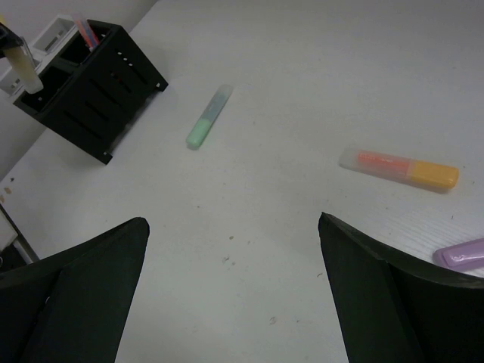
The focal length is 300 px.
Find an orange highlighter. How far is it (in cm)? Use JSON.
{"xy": [389, 166], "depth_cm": 32.8}
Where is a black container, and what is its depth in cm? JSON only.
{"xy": [94, 91], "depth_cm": 45.5}
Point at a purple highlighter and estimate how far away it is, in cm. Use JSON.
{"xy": [461, 257], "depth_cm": 26.8}
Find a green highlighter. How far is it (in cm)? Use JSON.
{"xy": [199, 132], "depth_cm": 45.2}
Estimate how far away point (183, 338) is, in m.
0.343
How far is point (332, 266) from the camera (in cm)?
12.9
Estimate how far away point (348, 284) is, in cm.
10.8
